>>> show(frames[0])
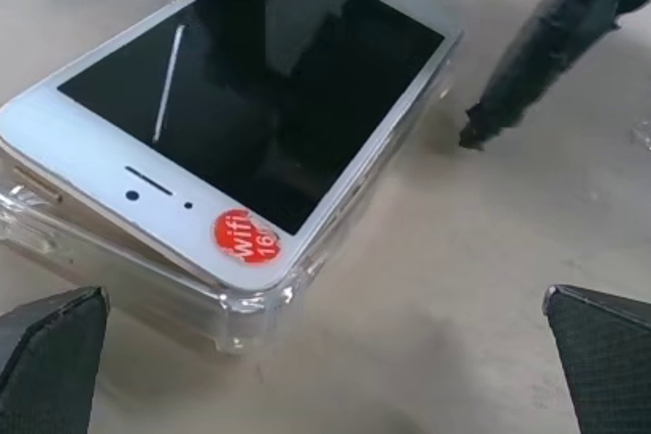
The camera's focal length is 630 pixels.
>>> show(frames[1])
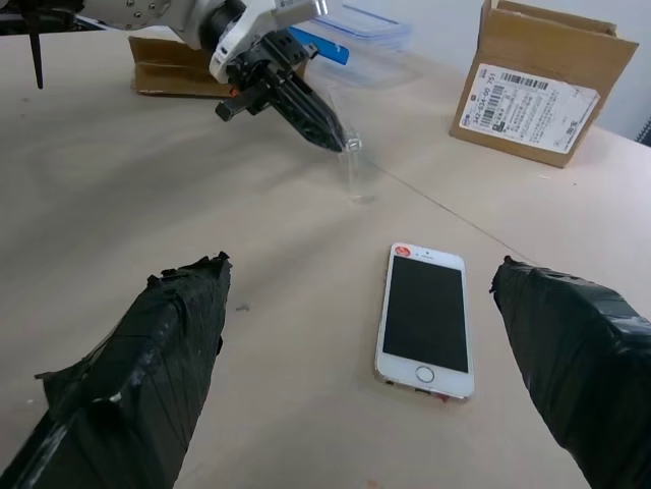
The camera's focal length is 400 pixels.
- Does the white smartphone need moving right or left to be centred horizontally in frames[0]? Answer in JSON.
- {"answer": "right"}
